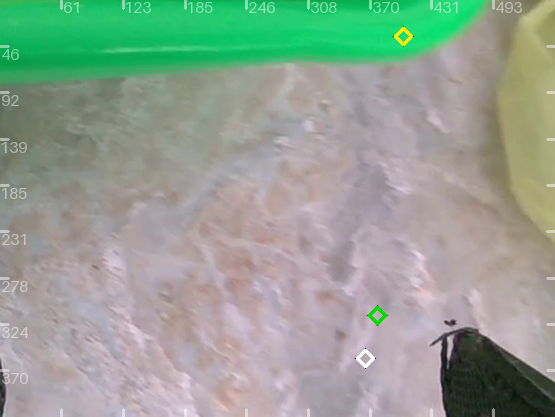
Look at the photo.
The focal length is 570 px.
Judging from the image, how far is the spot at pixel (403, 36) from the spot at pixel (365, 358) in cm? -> The estimated distance from the spot at pixel (365, 358) to the spot at pixel (403, 36) is 14.7 centimeters.
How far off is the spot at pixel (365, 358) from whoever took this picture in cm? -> From the viewpoint of this photo, the spot at pixel (365, 358) is 24.7 centimeters away.
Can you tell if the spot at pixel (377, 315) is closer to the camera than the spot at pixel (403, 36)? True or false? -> false
